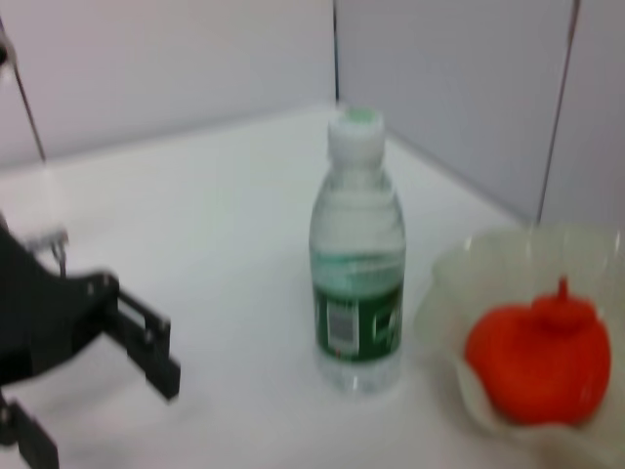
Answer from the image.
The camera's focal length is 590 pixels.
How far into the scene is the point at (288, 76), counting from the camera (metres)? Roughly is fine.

About 0.82 m

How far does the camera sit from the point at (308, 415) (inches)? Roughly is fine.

About 15 in

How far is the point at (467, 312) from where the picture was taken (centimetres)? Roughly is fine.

About 41 cm

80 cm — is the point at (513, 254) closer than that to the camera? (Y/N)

Y

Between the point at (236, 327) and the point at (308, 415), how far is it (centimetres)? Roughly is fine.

About 11 cm

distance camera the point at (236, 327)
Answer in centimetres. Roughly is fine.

About 46 cm

